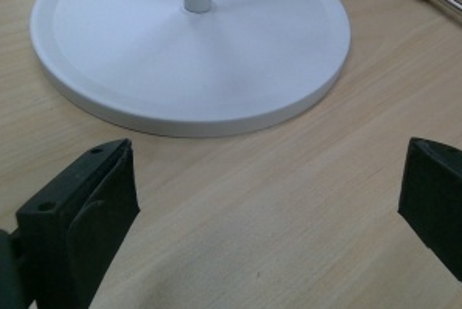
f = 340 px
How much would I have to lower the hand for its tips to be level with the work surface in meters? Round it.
0.05

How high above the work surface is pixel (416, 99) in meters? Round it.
0.00

